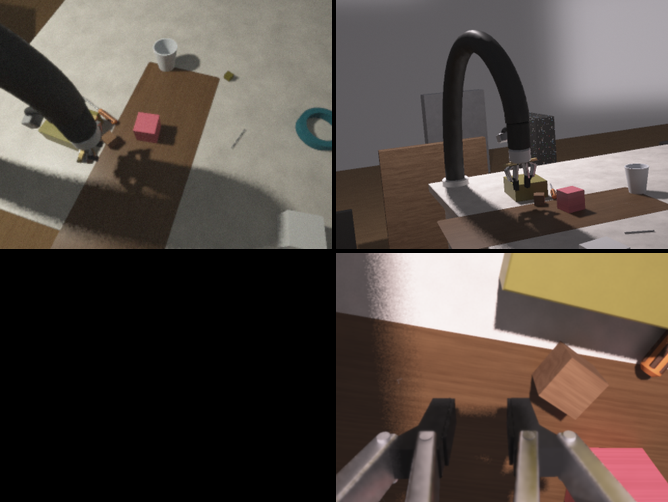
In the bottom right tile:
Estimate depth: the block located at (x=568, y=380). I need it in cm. Approximately 16.3 centimeters.
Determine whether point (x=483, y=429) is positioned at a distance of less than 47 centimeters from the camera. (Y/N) Y
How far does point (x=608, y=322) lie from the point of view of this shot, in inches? About 7.0 inches.
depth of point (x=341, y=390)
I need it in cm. Close to 19.1 centimeters.
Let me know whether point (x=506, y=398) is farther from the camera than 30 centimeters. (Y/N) N
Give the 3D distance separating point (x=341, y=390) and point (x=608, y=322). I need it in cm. approx 17.4 centimeters
